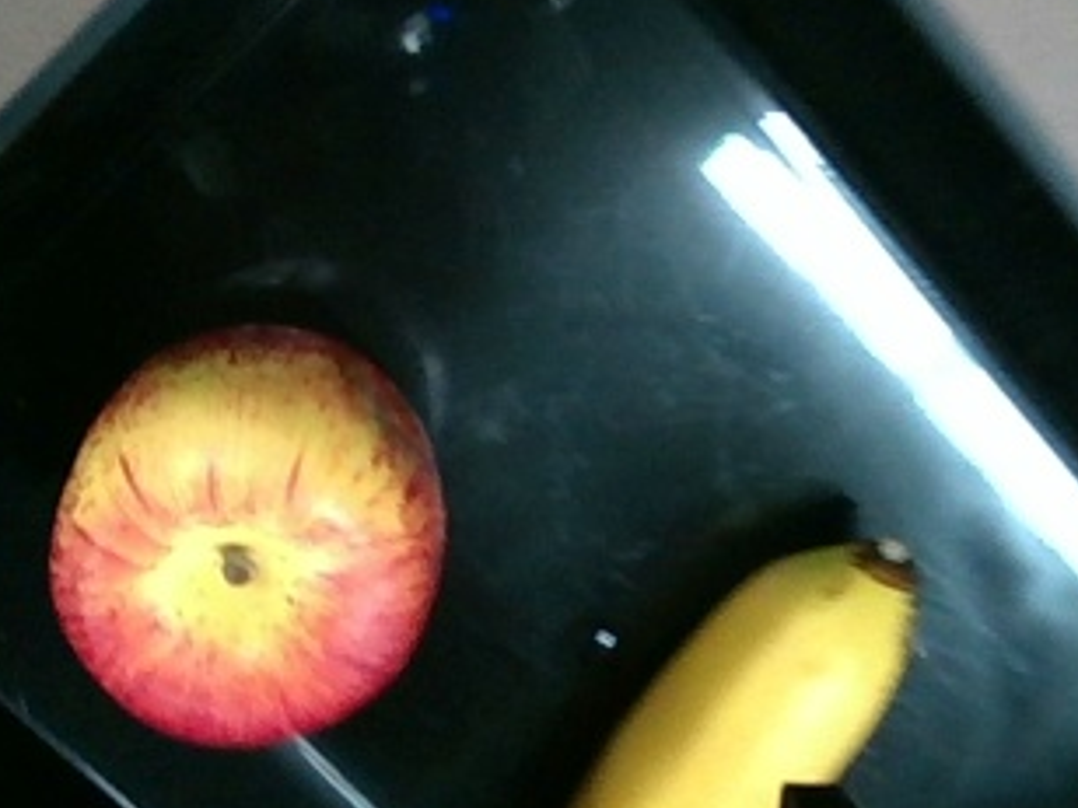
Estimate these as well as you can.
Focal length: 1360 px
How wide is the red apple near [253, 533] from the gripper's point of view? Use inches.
3 in
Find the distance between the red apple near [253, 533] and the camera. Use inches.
9 in
